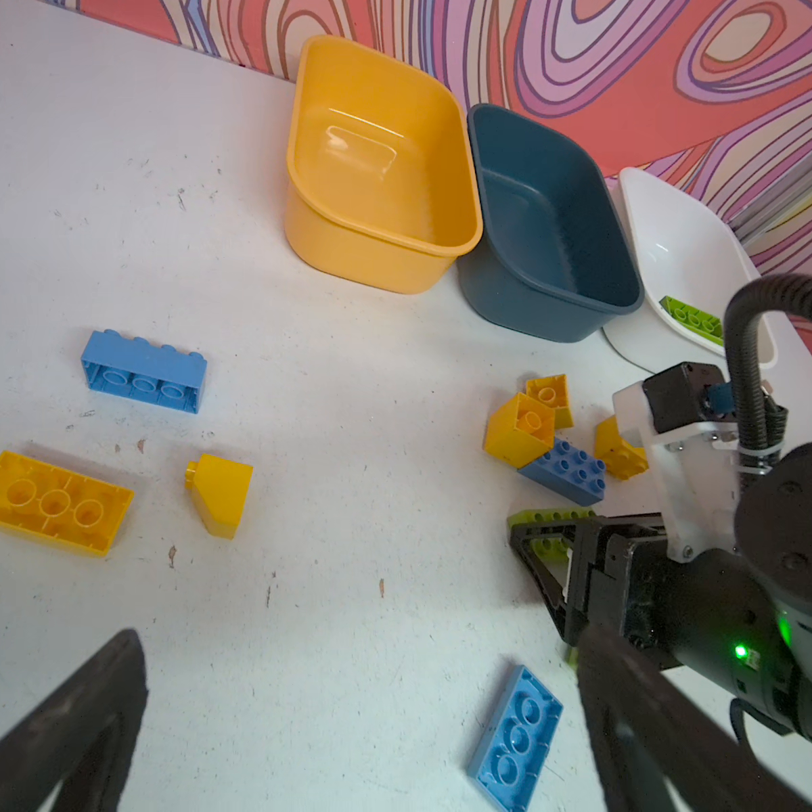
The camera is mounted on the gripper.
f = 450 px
Prompt: Which vertical direction in the frame moves the gripper toward the studded blue brick @ [511, 751]?
Response: down

Prompt: If the studded blue brick @ [511, 751] had to go to where the square yellow brick @ [521, 427] is, what would the move be in the camera's left/right, up/down and forward/back directions? Answer in mm. Count left and up and forward as positive.
Response: -33, +164, +76

